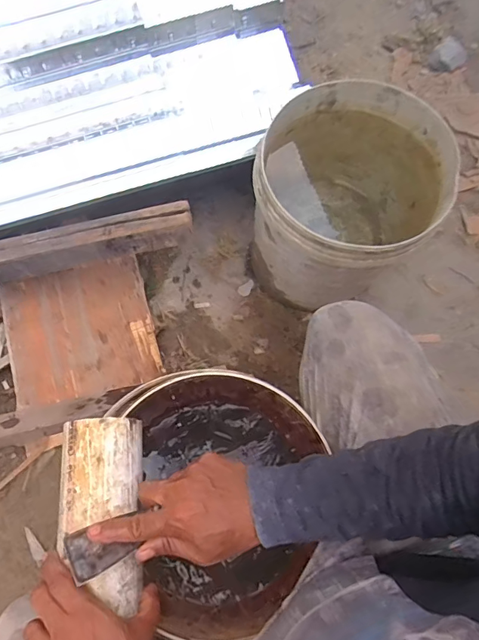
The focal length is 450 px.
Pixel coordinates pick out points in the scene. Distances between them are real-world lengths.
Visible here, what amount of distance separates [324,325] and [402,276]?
46.1 centimetres

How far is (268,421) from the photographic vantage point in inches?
28.12

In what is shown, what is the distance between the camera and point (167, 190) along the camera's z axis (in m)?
1.05

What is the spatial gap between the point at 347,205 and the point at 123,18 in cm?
55.9

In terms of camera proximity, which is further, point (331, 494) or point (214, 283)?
point (214, 283)

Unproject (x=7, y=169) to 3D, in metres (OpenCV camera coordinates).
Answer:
(-0.422, -0.273, 0.783)

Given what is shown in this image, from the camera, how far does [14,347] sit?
2.919 ft

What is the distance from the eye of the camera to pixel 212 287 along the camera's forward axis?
3.367 ft

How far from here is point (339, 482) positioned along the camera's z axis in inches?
16.91

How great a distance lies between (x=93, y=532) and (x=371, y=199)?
2.540ft

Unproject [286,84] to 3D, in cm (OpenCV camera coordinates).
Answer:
(9.3, -48.3, 92.9)

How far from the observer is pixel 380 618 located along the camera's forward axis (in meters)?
0.39

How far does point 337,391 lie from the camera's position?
0.60 metres

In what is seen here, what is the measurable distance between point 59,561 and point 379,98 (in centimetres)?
83.7

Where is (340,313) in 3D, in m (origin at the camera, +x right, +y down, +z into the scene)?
(0.137, -0.009, 0.642)

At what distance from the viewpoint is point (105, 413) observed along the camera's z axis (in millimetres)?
669

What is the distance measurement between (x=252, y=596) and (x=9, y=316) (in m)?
0.68

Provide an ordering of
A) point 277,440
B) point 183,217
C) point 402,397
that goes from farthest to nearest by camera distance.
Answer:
point 183,217 → point 277,440 → point 402,397

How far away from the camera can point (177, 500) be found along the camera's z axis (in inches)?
16.72

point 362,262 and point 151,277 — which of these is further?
point 151,277

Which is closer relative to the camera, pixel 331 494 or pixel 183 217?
pixel 331 494

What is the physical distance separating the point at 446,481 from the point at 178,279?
28.93 inches

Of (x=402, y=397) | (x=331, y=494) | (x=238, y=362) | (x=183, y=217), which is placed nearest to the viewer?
(x=331, y=494)
